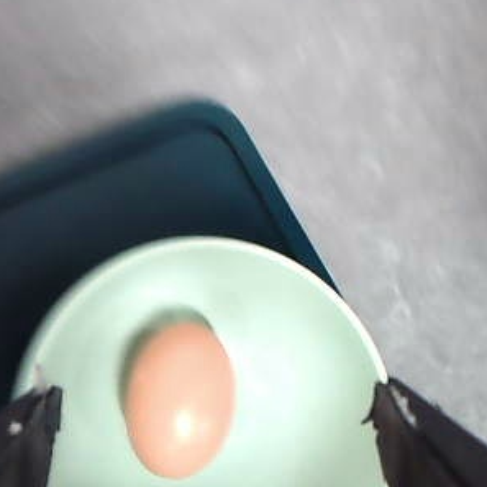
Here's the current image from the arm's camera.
Depth to the egg, please. Reply in plain English.
Answer: The distance from the camera to the egg comes out to 29.6 centimeters.
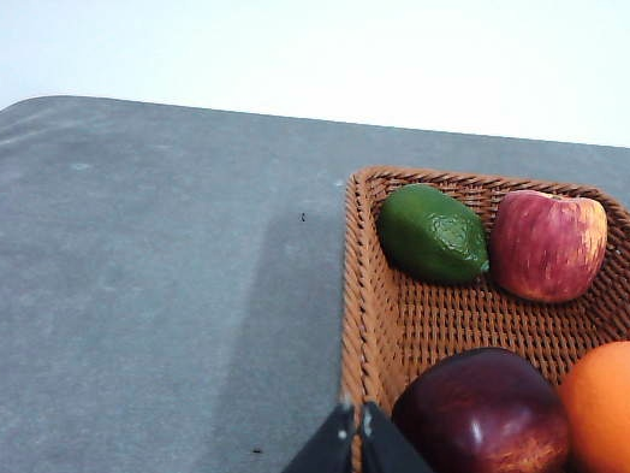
Depth to the green fruit, please. Reply in plain English.
Answer: The distance from the camera to the green fruit comes out to 34.9 centimeters.
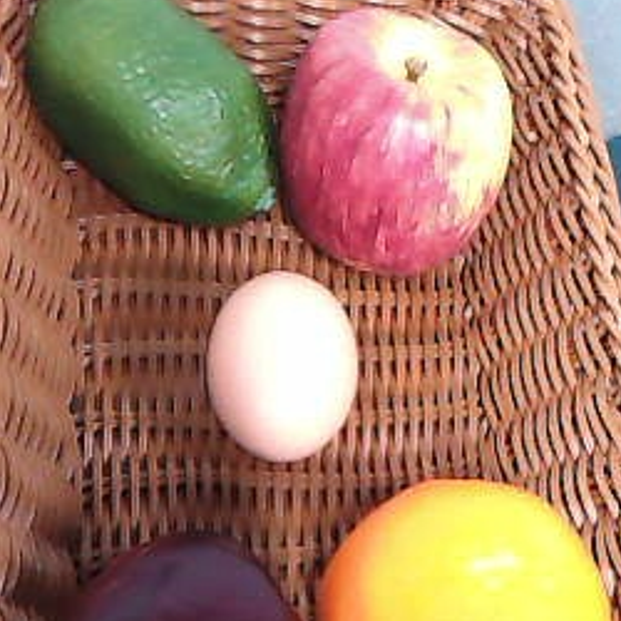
Depth to the apple near (x=398, y=105), please. Reply in plain English.
Answer: The distance from the camera to the apple near (x=398, y=105) comes out to 31.9 centimeters.
